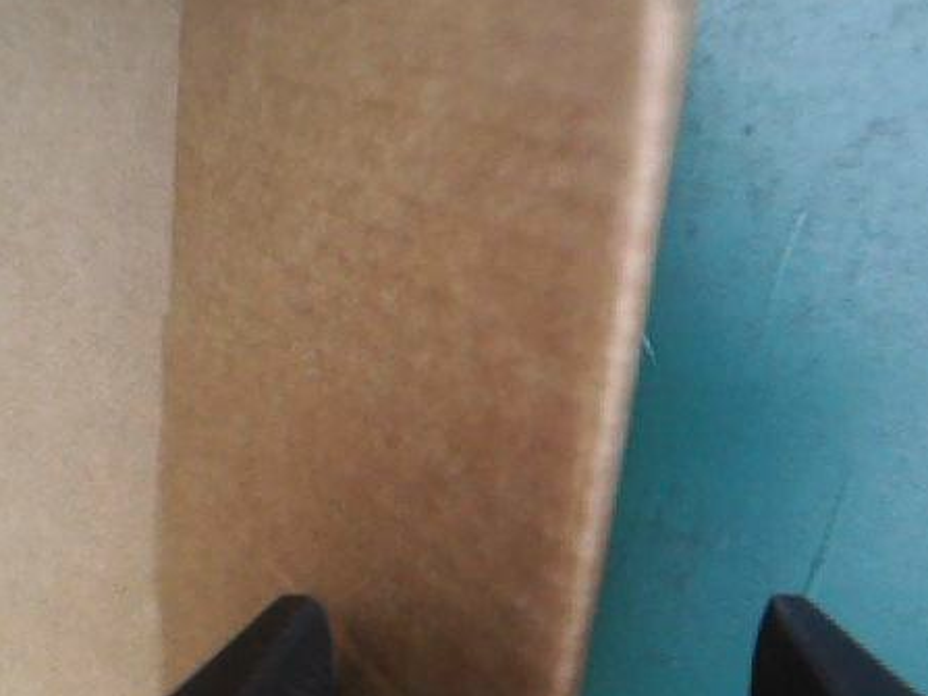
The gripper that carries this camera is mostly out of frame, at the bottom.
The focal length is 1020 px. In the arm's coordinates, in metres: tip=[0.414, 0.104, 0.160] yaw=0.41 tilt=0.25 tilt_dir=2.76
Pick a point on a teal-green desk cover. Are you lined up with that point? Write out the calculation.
Teal-green desk cover: pixel (912, 416)
Spot straight below the gripper: (536, 670)
Offset right in the image ≈ 0.056 m
Offset up in the image ≈ 0.018 m
Image right, in the arm's axes = (cos(yaw), sin(yaw)) = (cos(0.41), sin(0.41)) = (0.917, 0.399)
Image up, in the arm's axes = (-sin(yaw), cos(yaw)) = (-0.399, 0.917)
Move = offset right * image right + offset up * image up = 0.056 * (0.917, 0.399) + 0.018 * (-0.399, 0.917) = (0.044, 0.039) m
Goal = tip + move = (0.414, 0.104) + (0.044, 0.039) = (0.458, 0.143) m
Distance to move = sqrt(0.044^2 + 0.039^2) = 0.059 m
Lined up (within 0.02 m)? 0.059 >= 0.02, so no
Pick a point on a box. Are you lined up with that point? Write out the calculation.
Box: pixel (104, 127)
Spot straight below the gripper: (536, 670)
Offset right in the image ≈ -0.102 m
Offset up in the image ≈ 0.067 m
Image right, in the arm's axes = (cos(yaw), sin(yaw)) = (cos(0.41), sin(0.41)) = (0.917, 0.399)
Image up, in the arm's axes = (-sin(yaw), cos(yaw)) = (-0.399, 0.917)
Move = offset right * image right + offset up * image up = -0.102 * (0.917, 0.399) + 0.067 * (-0.399, 0.917) = (-0.120, 0.021) m
Goal = tip + move = (0.414, 0.104) + (-0.120, 0.021) = (0.294, 0.125) m
Distance to move = sqrt((-0.120)^2 + 0.021^2) = 0.122 m
Lined up (within 0.02 m)? 0.122 >= 0.02, so no
